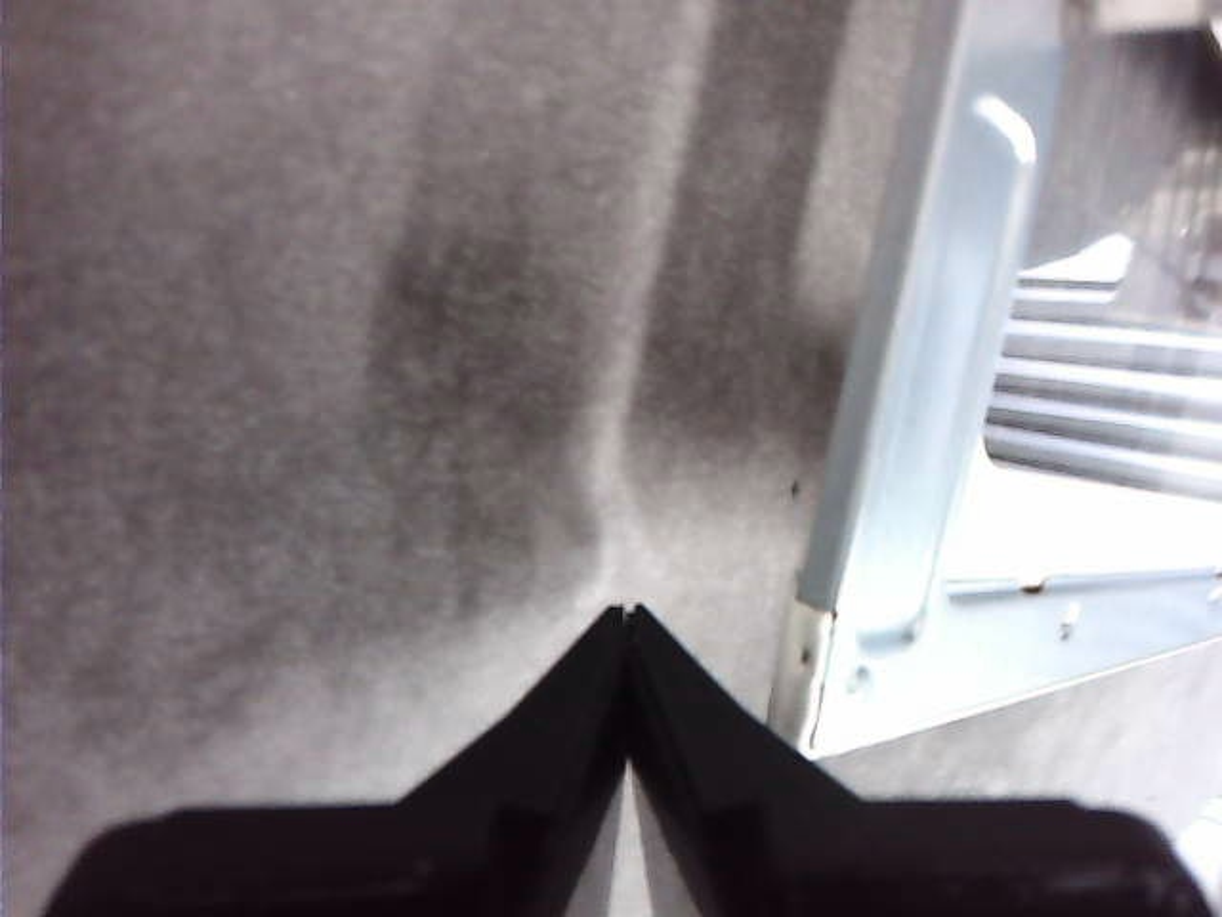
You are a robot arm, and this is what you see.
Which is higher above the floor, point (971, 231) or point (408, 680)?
point (971, 231)
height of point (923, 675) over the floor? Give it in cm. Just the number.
4.8
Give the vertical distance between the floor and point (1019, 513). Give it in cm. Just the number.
4.3
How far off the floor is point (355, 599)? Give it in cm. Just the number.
0.0
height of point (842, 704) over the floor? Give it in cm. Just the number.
4.8
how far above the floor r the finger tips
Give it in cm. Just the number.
2.4
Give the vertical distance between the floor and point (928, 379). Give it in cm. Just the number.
4.6
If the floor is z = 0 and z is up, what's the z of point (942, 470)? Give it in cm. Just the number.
4.7
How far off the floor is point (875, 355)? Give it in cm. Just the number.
4.4
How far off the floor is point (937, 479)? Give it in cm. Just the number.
4.7
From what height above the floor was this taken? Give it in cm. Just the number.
10.3
